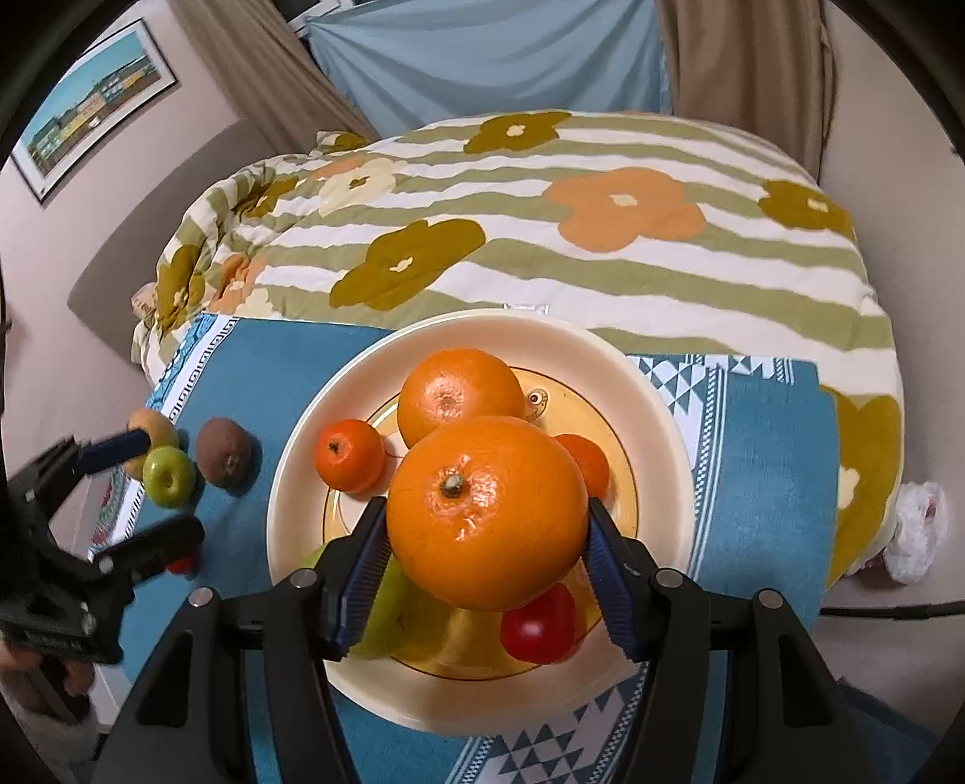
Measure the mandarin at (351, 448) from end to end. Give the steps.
Actual size ≈ 3.8 cm
Edge pixels: (351, 419), (351, 494)
Size in pixels = 494 − 419 = 75 px
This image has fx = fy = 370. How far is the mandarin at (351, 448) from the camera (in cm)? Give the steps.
Distance from the camera = focal length × actual size ÷ size in pixels = 370 × 3.8 ÷ 75 = 18.7 cm
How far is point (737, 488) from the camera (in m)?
0.141
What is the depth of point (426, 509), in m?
0.091
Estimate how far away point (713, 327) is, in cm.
38.1
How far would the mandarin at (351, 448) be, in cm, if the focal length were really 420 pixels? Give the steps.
Distance from the camera = focal length × actual size ÷ size in pixels = 420 × 3.8 ÷ 75 = 21.3 cm
